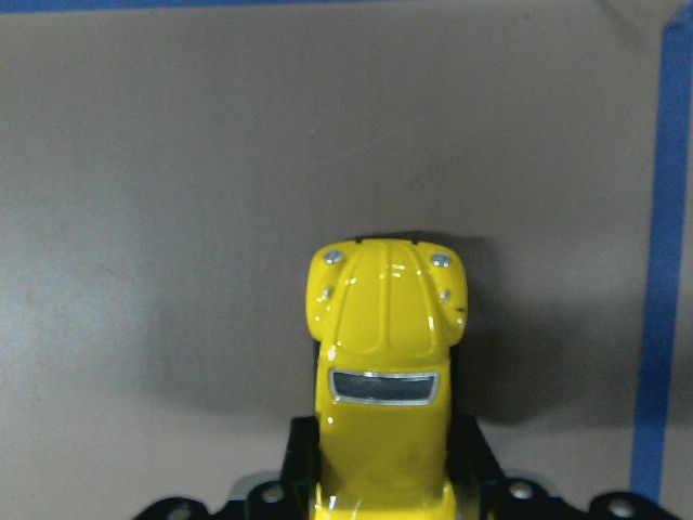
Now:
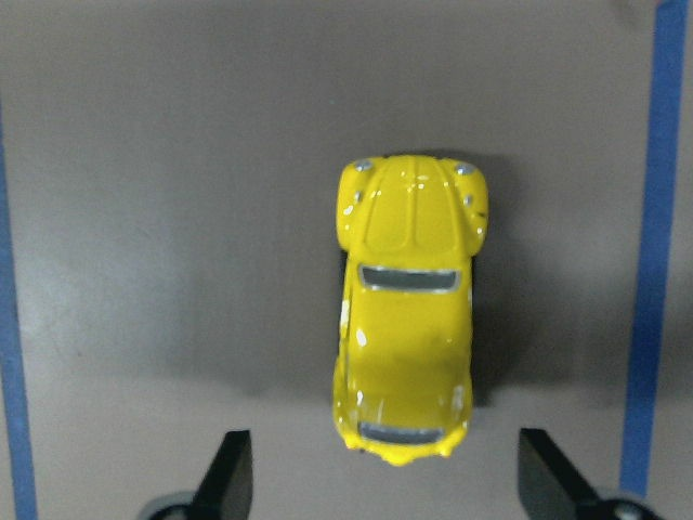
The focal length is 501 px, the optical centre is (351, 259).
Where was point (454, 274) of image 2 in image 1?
moved
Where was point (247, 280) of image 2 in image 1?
[220, 319]
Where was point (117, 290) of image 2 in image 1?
[80, 331]
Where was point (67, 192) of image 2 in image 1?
[25, 225]
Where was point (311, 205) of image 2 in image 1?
[289, 239]
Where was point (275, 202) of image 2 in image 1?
[250, 236]
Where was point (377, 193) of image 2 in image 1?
moved
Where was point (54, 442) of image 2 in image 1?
[12, 494]
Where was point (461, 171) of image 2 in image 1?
moved
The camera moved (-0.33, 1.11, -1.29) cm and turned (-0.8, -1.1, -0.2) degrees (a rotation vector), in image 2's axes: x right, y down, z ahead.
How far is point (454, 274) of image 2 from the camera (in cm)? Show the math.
Match in image 1: it moved, so can't triangulate
Depth by eye ≈ 15.2 cm
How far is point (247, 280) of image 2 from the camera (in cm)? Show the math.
Match in image 1: (220, 319)
Lens distortion: small
Without the rotation = (220, 319) rotated by (0.8, 1.1, 0.2) degrees = (230, 311)
Shift in y = 311 - 280 = 31 px
Pixels from centre = 311 - 259 = 52 px
Depth = (focal length × move down - pixels from centre × move ahead) / shift = (501 × 1.11 - 52 × (-1.29)) / 31 = (556.11 - (-67.08)) / 31 = 623.19 / 31 = 20.1 cm
